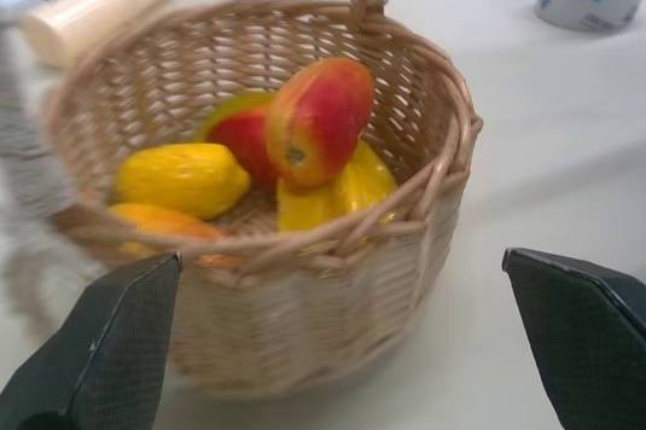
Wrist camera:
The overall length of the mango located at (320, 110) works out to 6.8 centimetres.
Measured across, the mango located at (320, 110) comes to 4.4 centimetres.
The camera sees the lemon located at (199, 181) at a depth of 25.8 centimetres.
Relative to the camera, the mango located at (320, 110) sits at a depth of 21.8 centimetres.
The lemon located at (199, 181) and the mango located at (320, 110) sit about 8.0 centimetres from each other.
